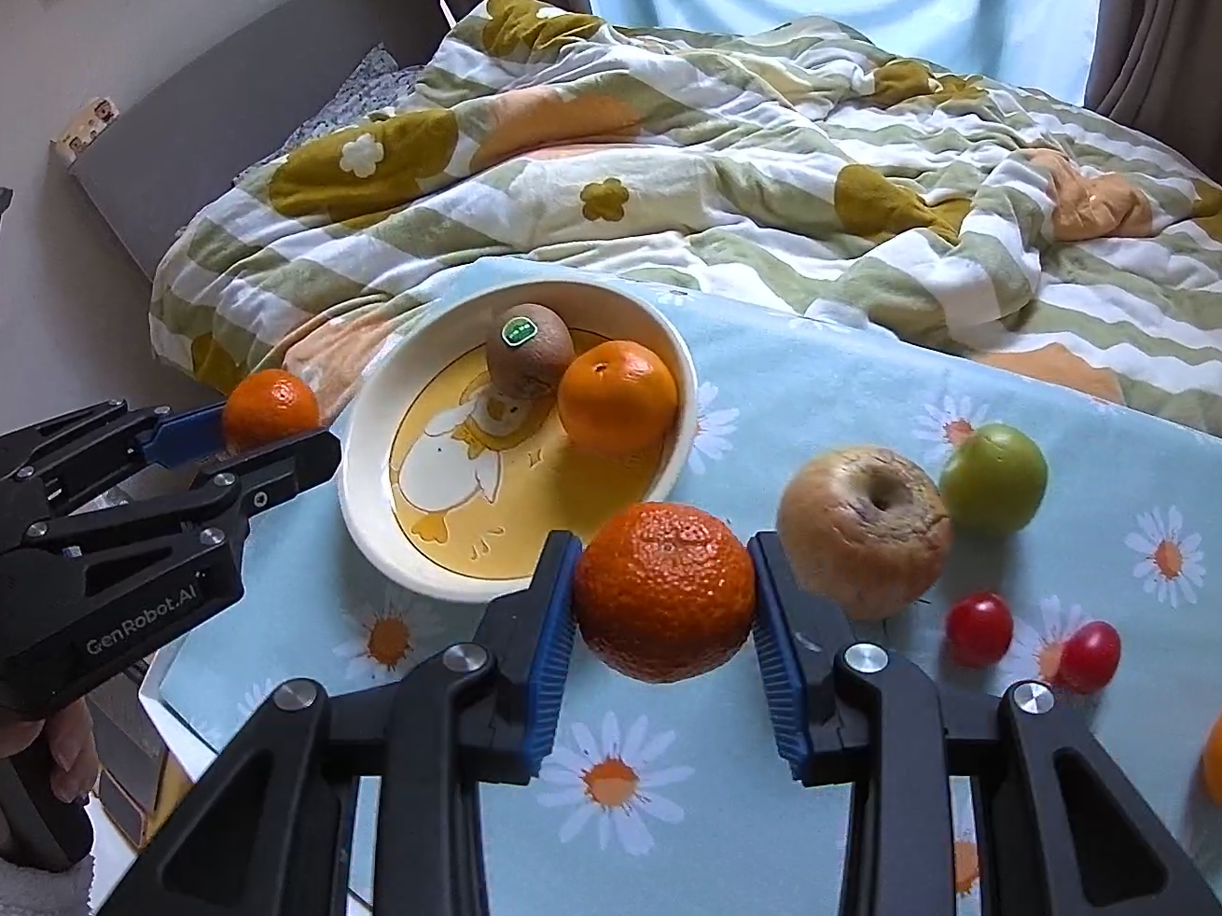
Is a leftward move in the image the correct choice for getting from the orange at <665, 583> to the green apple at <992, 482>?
No
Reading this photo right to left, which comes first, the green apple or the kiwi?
The green apple
